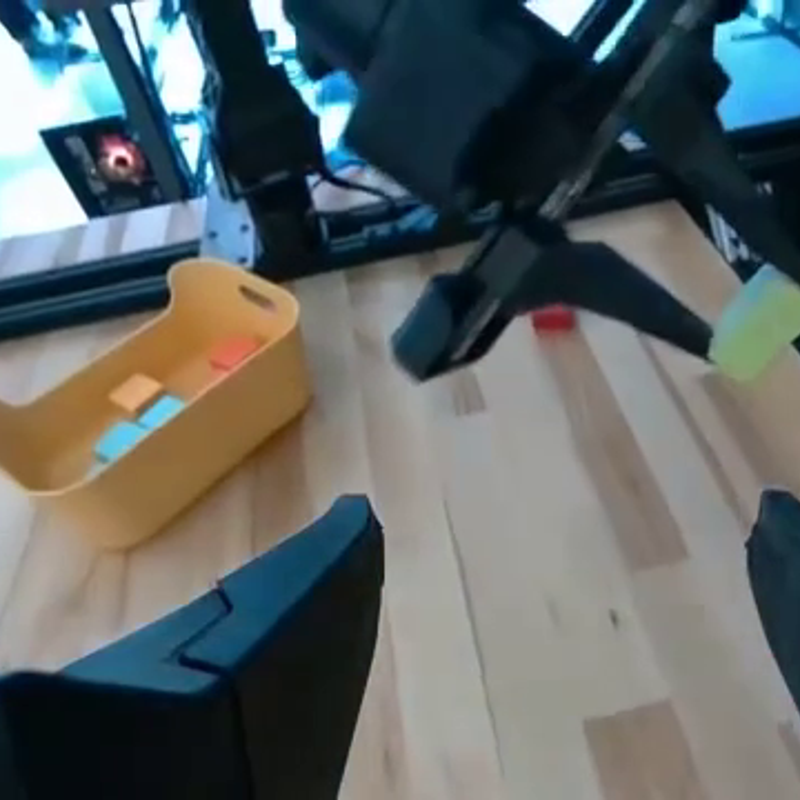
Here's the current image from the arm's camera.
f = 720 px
### Is the light green block located at column 770, row 312 less than 0.3 metres away from the gripper tips or not?
yes

